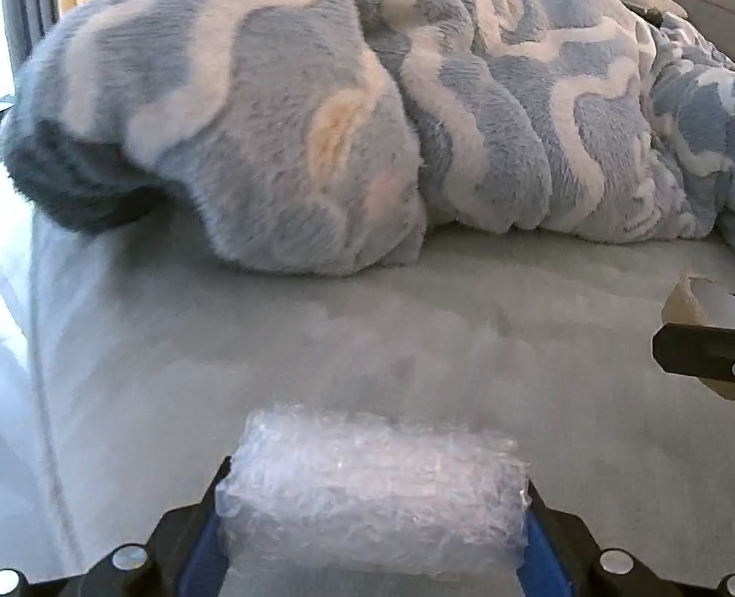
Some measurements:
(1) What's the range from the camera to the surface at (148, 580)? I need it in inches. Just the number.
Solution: 2.5
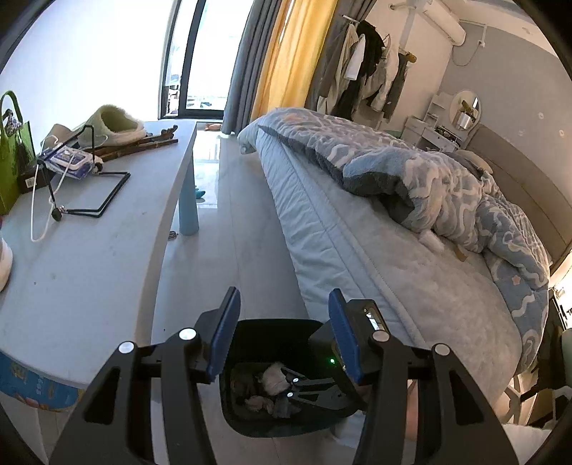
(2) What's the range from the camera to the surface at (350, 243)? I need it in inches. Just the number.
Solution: 15.7
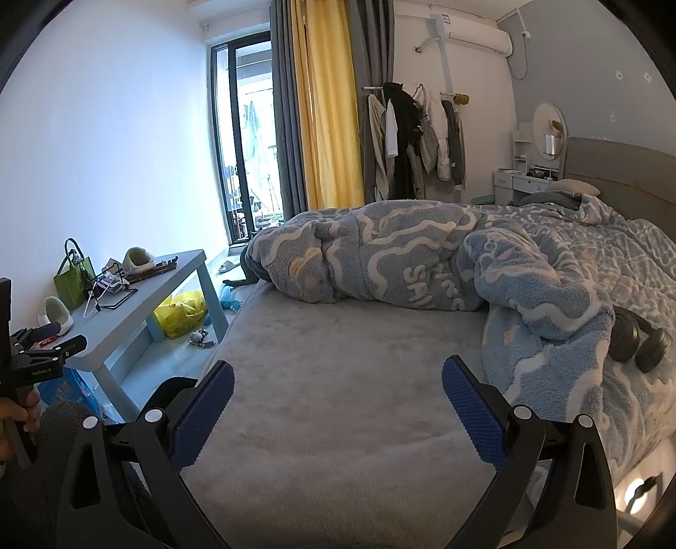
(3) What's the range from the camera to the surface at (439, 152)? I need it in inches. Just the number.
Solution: 69.3
